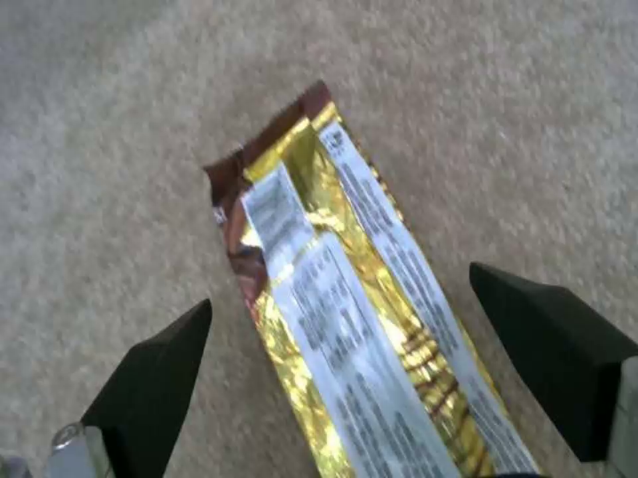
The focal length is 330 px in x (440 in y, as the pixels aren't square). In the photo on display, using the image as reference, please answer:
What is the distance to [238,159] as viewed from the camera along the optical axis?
6.14 inches

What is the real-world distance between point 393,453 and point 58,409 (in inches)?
5.81

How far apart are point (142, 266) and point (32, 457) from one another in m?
0.075

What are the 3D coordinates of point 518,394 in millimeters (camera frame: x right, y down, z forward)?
(72, 43, 117)

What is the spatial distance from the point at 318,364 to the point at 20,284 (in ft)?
0.537

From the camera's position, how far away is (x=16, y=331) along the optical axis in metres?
0.162

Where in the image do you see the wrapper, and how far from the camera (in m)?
[352,299], 0.125 m

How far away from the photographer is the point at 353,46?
17.5 cm

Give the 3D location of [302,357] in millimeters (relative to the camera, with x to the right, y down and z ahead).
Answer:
(-7, 36, 129)

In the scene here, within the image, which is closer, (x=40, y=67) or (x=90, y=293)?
(x=90, y=293)

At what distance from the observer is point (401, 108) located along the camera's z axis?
159 millimetres

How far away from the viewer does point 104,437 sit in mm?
73

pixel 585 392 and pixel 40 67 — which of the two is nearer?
pixel 585 392

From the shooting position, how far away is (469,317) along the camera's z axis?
0.127 m

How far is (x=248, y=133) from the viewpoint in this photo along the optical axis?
17.1 centimetres

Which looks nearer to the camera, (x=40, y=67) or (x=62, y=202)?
(x=62, y=202)

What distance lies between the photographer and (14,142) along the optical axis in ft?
0.660

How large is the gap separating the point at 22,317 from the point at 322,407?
15.8 centimetres
